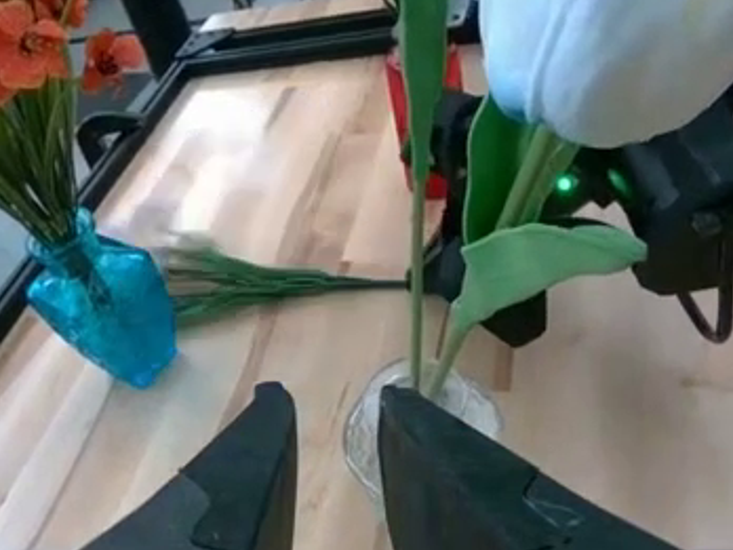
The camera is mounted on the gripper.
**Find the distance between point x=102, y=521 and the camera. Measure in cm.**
I'd say 39.0 cm.

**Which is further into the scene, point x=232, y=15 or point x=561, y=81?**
Point x=232, y=15 is farther.

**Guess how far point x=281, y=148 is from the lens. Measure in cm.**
It's about 64.9 cm away.

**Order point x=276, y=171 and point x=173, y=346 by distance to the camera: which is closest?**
Closer: point x=173, y=346

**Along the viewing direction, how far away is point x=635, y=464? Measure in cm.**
Looks like 36.4 cm.

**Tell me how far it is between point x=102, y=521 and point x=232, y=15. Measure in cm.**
roughly 72.3 cm

